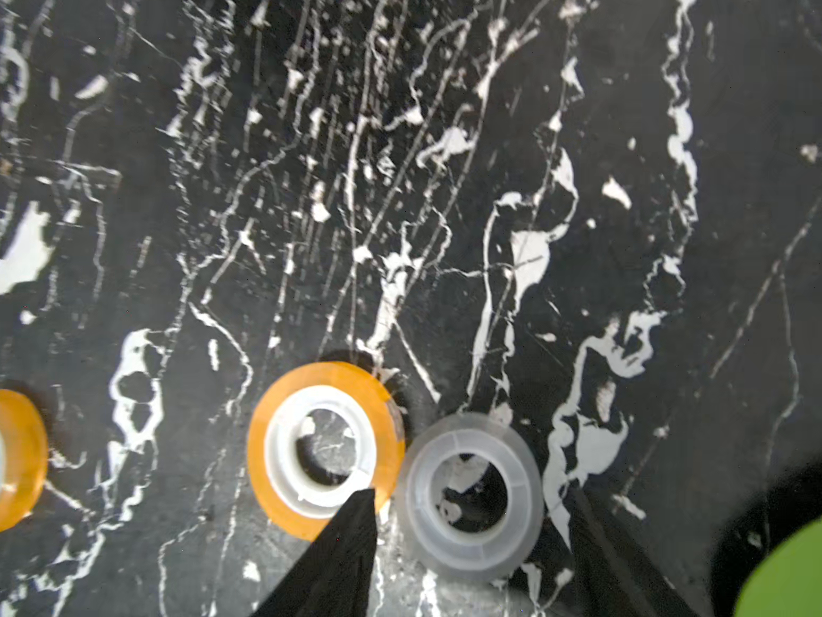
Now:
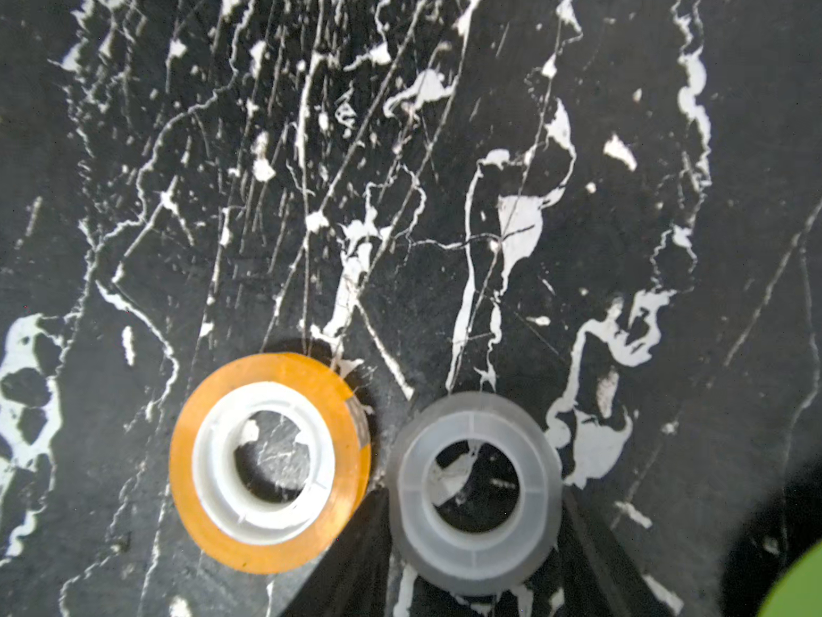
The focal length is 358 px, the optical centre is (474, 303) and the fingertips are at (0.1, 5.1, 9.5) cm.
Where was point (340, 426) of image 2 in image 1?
[380, 423]
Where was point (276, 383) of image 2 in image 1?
[329, 387]
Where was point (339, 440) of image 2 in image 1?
[380, 435]
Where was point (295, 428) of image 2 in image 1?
[344, 424]
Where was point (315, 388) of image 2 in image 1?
[361, 391]
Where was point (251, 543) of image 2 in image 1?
[309, 516]
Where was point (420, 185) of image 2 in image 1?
[446, 223]
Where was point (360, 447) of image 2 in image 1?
[396, 441]
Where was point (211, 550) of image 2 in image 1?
[279, 521]
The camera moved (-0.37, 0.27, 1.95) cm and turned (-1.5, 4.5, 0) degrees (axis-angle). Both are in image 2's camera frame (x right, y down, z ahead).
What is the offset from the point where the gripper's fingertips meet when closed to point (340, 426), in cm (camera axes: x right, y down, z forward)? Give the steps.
Same point in image 1: (380, 423)
Lens distortion: small, but non-square pixels can throw off triangulation
Estimated depth ~ 9.7 cm
Right of the camera ~ -3.6 cm
Down from the camera ~ 3.1 cm
From the fingertips = (right, down, depth) - fingertips = (-3.6, 3.1, 9.7) - (0.1, 5.1, 9.5) = (-3.7, -2.0, 0.2) cm
Between the fingers? maybe
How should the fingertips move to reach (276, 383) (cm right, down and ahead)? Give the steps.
Same point in image 1: (329, 387)
Lens distortion: small, but non-square pixels can throw off triangulation
Estimated depth ~ 9.9 cm
Right of the camera = (x - centre x) * depth / focal length = (276 - 474) * 9.9 / 358 = -5.5 cm
Down from the camera = (y - centre y) * depth / focal length = (383 - 303) * 9.9 / 358 = 2.2 cm
From the fingertips = (right, down, depth) - fingertips = (-5.5, 2.2, 9.9) - (0.1, 5.1, 9.5) = (-5.6, -2.9, 0.4) cm
Between the fingers? no
